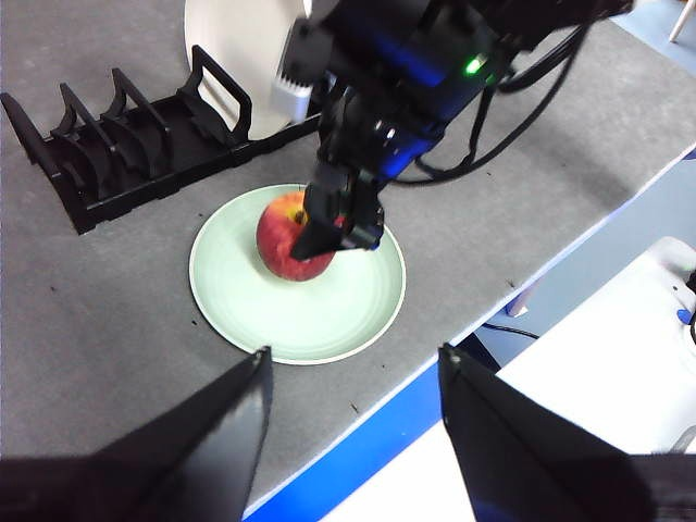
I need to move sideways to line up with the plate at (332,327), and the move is 22 millimetres left.
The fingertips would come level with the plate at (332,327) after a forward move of 284 millimetres.
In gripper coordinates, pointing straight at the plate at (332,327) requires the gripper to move down.
